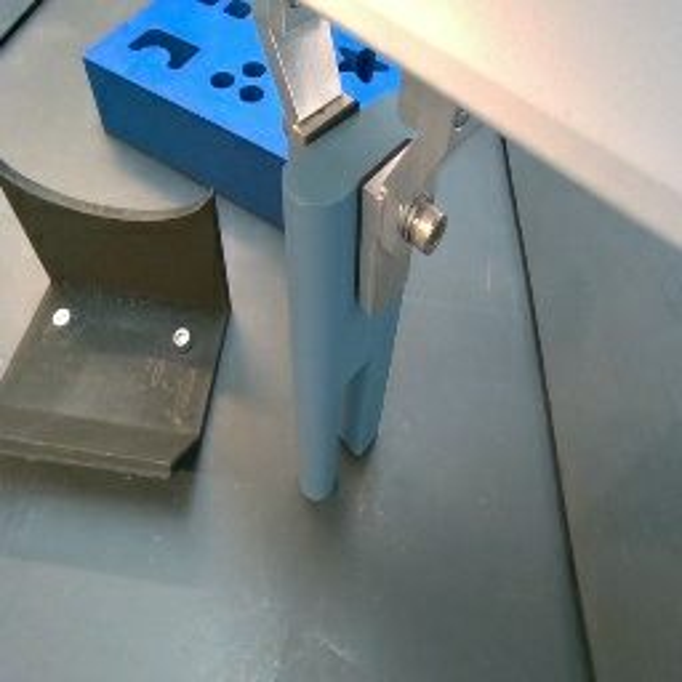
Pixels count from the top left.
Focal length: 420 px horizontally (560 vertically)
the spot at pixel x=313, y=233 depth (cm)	12.5
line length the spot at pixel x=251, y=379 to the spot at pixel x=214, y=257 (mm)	60
